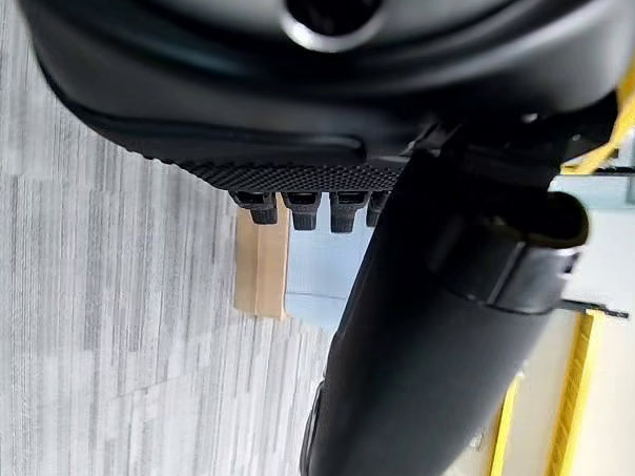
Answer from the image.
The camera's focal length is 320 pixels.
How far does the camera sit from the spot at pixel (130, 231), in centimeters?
74.2 cm
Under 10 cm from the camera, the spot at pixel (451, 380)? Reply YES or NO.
YES
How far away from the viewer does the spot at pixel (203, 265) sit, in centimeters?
94.6 cm
